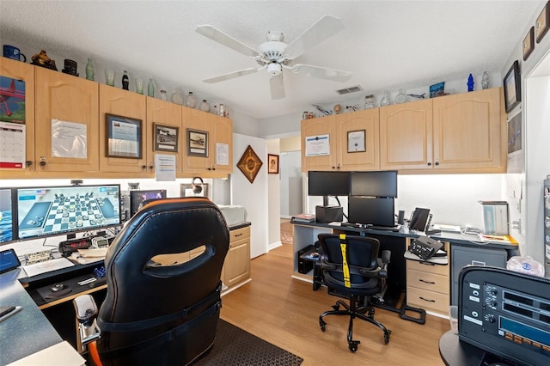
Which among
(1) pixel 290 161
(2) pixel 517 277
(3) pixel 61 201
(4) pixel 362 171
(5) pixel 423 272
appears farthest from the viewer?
(1) pixel 290 161

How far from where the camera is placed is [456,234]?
2.52 m

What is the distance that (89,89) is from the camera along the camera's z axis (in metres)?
2.08

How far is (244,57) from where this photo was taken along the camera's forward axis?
2.27 m

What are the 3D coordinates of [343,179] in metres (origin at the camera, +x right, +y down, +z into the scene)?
(0.86, -0.05, 3.07)

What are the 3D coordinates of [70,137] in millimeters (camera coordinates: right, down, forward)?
(-1651, -363, 1959)

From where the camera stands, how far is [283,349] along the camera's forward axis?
2021 mm

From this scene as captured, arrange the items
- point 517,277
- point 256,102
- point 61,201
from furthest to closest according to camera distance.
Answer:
point 256,102, point 61,201, point 517,277

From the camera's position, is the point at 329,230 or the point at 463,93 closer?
the point at 463,93

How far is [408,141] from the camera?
279 cm

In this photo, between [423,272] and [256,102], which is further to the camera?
[256,102]

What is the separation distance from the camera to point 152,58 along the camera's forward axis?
233cm

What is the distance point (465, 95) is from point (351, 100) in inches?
53.5

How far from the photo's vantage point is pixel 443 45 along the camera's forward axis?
6.86 ft

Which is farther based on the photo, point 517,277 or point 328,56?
point 328,56

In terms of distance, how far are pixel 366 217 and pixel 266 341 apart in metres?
1.65

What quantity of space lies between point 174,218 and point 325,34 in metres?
1.36

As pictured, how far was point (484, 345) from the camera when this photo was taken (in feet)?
2.63

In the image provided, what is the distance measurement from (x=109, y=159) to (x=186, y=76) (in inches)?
48.1

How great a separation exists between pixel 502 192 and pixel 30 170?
431 cm

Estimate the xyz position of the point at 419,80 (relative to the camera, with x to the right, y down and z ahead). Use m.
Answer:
(1.69, -1.20, 2.85)

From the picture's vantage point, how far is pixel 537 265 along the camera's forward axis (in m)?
0.82

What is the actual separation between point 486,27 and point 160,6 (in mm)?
2366
